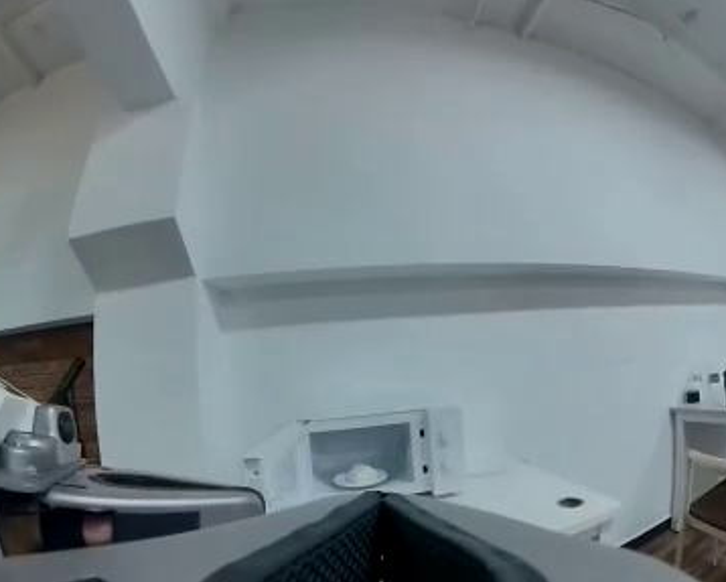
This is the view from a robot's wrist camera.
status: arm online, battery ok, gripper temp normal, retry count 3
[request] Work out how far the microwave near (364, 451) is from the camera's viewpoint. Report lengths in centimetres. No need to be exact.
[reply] 95 centimetres
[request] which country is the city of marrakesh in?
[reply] morocco
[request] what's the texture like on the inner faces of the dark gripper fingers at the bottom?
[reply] they have a bumpy, grid-like texture.
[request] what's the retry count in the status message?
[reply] the retry count is 3.
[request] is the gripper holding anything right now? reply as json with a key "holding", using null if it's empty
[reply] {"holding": null}
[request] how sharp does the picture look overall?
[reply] it's a bit soft and blurry, without much fine detail.
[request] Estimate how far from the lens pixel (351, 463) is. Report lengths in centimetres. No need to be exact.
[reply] 93 centimetres
